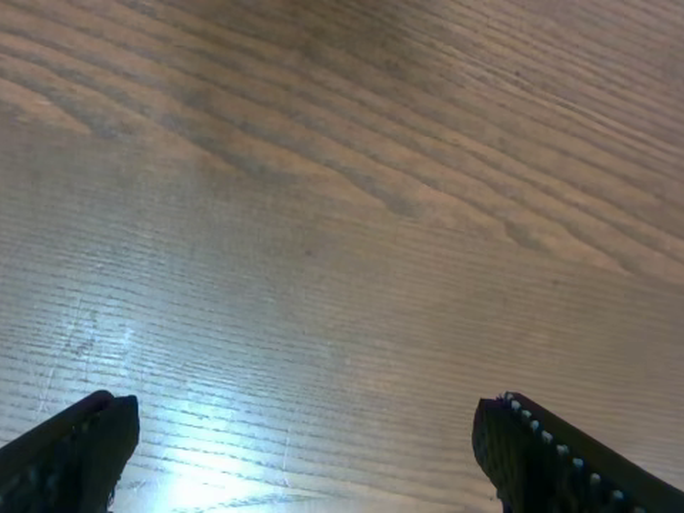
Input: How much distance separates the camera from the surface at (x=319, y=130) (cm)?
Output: 25cm.
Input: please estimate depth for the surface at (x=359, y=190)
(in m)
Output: 0.26m.
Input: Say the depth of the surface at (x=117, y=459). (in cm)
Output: 9cm.
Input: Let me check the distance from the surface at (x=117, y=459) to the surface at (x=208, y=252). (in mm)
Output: 159mm.
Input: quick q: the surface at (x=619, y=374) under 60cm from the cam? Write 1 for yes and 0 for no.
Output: 1
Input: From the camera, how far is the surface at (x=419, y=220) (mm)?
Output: 276mm.
